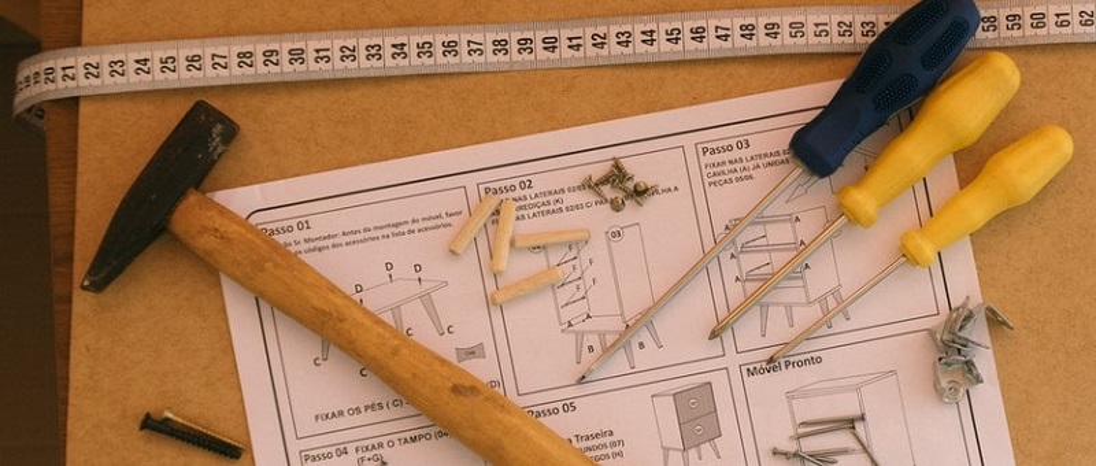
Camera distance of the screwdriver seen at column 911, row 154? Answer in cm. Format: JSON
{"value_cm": 62.5}
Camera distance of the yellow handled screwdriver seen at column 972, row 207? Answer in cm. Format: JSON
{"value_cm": 62.8}
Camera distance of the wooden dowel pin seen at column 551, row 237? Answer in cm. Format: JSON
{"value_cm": 64.2}
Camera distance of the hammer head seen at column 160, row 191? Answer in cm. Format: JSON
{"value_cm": 62.7}
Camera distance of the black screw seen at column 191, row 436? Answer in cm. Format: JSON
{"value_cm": 63.4}
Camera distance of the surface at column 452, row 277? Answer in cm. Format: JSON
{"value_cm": 64.4}
